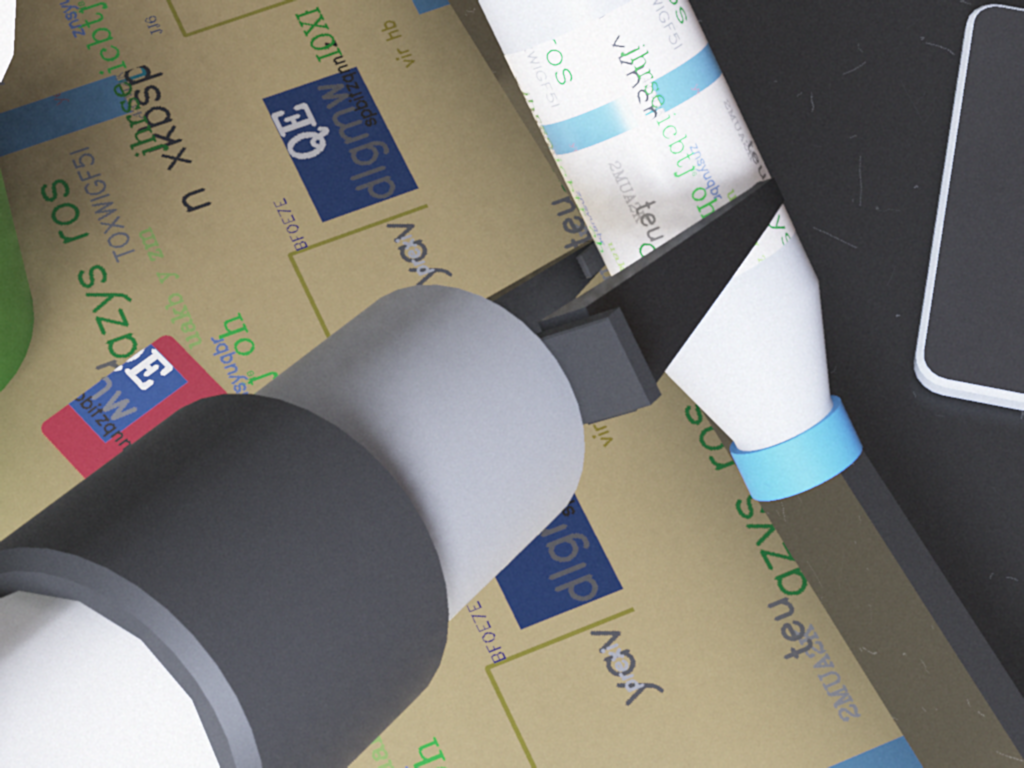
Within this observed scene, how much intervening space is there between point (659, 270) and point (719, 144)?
0.216 feet

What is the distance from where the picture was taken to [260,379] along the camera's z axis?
2.895 ft

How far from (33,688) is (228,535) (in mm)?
48

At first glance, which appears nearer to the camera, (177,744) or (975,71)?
(177,744)

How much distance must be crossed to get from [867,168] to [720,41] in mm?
72

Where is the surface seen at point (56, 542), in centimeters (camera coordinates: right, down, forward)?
(-7.8, 2.7, 45.8)

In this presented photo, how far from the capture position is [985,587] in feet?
2.786

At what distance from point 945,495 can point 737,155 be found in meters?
0.262

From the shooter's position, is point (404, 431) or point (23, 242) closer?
point (404, 431)

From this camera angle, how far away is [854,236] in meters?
0.913

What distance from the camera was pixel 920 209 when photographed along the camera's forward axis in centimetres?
91.9

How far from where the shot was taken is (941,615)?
0.765 meters

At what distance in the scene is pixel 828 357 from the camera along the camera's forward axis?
889 millimetres

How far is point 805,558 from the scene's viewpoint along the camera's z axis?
2.772ft

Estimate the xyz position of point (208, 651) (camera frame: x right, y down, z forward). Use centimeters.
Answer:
(-5.1, 4.5, 44.9)

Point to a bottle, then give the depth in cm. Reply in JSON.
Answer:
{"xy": [659, 177], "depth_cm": 62.7}

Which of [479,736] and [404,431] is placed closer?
[404,431]

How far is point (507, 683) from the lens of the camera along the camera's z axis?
2.729ft
